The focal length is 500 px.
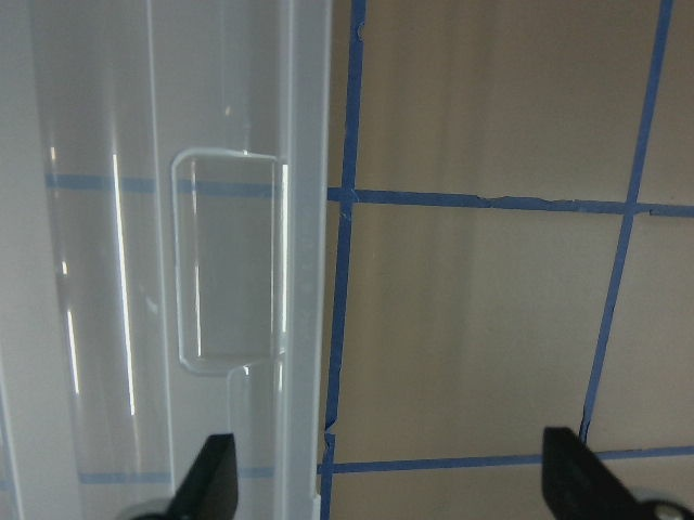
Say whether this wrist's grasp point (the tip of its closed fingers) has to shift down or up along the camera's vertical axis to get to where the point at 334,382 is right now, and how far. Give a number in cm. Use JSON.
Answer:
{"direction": "down", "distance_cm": 4.4}

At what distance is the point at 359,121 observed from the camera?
1.196 feet

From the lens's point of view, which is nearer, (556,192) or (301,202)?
(301,202)

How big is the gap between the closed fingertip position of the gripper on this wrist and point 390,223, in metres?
0.244

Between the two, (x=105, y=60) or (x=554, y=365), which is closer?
(x=105, y=60)

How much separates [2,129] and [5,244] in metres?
0.078

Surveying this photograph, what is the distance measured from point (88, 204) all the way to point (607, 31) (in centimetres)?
39.8

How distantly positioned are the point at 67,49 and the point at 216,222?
0.476ft

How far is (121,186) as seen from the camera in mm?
351

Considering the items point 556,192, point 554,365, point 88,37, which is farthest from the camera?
point 554,365

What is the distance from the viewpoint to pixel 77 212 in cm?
35.1

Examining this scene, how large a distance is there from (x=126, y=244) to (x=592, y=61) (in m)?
0.370

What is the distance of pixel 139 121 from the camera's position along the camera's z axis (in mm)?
342

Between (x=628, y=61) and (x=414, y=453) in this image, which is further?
(x=414, y=453)

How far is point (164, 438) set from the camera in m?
0.406

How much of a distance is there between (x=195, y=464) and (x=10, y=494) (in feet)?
1.254

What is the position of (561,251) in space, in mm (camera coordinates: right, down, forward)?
(175, -7, 416)

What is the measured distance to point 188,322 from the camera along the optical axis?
15.12 inches

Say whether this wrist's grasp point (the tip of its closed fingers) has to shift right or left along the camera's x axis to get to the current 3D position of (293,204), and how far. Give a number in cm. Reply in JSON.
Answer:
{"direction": "left", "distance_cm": 5.3}

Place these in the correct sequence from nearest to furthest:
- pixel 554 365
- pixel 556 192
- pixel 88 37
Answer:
pixel 88 37, pixel 556 192, pixel 554 365

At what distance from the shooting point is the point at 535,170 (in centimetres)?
39.4

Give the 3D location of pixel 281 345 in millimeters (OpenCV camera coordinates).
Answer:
(-54, 67, 400)

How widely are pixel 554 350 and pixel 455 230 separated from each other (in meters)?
0.146

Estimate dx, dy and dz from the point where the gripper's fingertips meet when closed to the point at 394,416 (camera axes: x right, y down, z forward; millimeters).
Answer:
(27, 77, 273)

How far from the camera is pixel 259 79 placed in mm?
347

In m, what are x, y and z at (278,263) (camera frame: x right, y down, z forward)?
(-0.054, 0.003, 0.383)

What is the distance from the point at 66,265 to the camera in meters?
0.359
